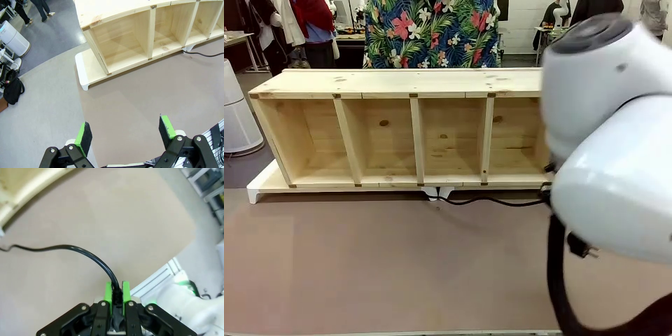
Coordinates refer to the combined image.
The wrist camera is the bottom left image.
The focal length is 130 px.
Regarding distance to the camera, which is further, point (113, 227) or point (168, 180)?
point (168, 180)

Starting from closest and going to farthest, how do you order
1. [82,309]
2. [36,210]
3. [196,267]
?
[82,309] → [36,210] → [196,267]

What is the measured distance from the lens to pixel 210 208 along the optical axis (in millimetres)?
1336

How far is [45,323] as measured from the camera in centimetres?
33.4

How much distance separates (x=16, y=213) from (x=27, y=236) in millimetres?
106

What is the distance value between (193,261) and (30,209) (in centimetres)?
155.7

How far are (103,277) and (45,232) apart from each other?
21.9 centimetres

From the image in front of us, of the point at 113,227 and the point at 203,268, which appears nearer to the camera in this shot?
the point at 113,227

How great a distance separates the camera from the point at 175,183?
131.9 cm

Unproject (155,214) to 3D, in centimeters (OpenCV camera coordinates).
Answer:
(13.2, -12.4, 36.1)

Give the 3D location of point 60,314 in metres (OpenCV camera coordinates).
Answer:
(-0.159, 0.184, 0.338)

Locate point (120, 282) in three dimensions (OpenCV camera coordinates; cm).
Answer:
(2.4, 7.8, 35.2)

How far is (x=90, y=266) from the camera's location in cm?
34.7

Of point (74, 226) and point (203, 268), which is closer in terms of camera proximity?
point (74, 226)

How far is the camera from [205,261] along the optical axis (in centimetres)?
129.5

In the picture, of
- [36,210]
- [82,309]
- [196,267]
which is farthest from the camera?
[196,267]

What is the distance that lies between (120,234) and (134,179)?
19.5 centimetres

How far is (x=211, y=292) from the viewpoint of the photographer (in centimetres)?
129.3

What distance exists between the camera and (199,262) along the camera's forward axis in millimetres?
1288

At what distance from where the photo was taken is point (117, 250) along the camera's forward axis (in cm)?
35.3

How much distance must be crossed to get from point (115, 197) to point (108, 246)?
0.15 m

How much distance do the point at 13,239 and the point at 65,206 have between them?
214 millimetres

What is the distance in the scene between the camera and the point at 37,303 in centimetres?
33.4
